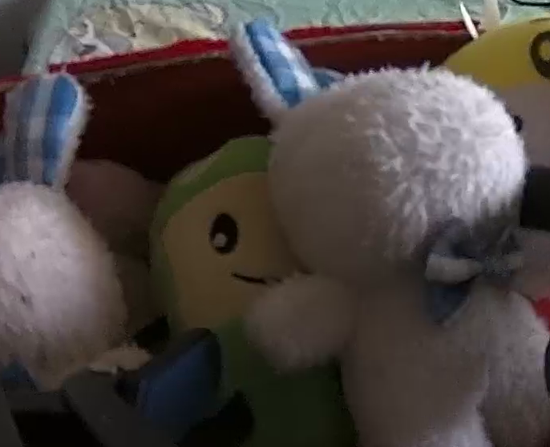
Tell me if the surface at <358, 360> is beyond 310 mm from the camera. no
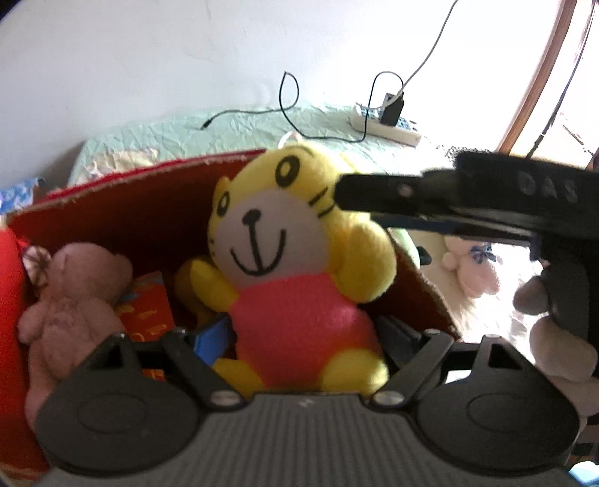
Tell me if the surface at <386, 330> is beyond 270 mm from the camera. no
